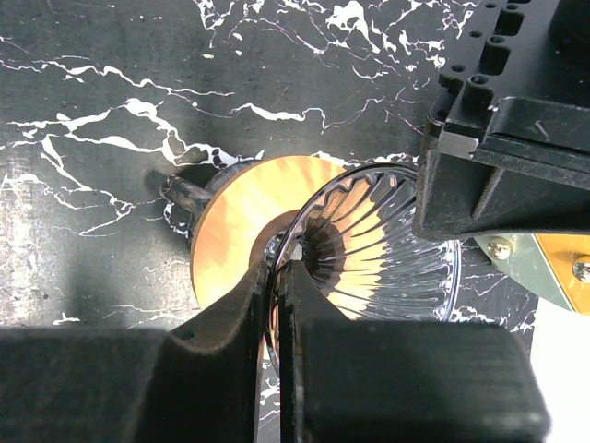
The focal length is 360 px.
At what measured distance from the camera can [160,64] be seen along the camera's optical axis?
0.26m

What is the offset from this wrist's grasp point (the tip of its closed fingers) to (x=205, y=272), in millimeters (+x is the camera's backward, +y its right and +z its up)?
(-34, -38, -7)

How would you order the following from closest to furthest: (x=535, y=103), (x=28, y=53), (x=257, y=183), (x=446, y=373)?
(x=446, y=373), (x=535, y=103), (x=257, y=183), (x=28, y=53)

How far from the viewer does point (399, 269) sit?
7.45 inches

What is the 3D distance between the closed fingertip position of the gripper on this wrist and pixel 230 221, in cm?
4.9

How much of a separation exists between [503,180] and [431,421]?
4.51 inches

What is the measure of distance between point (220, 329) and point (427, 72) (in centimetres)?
36.4

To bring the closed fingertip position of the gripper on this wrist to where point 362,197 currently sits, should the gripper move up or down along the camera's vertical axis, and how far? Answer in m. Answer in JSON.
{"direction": "up", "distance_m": 0.030}

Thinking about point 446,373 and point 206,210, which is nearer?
point 446,373

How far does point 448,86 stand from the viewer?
0.330 feet

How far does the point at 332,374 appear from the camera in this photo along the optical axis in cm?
3.5

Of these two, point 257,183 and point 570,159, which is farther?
point 257,183

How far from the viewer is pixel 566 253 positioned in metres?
0.31

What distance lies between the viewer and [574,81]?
0.08 m

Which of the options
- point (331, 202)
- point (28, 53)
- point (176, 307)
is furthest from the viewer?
point (176, 307)

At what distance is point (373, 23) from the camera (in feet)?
1.07

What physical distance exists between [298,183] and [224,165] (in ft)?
0.35

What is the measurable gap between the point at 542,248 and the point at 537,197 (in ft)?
0.82

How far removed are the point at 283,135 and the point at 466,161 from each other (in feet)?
0.66

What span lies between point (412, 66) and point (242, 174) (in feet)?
0.81

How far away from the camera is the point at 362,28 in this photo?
1.053 ft

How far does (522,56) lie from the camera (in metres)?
0.09

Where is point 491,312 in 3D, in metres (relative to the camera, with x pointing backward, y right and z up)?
(-0.468, 0.255, -0.114)

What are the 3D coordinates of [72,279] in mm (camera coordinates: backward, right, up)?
(-255, -159, -39)

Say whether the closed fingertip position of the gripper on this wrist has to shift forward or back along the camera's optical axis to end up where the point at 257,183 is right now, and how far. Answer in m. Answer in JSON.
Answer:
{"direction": "forward", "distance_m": 0.045}

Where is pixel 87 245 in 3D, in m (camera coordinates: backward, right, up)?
(-0.256, -0.148, -0.015)

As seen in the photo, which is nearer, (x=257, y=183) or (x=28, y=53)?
(x=257, y=183)
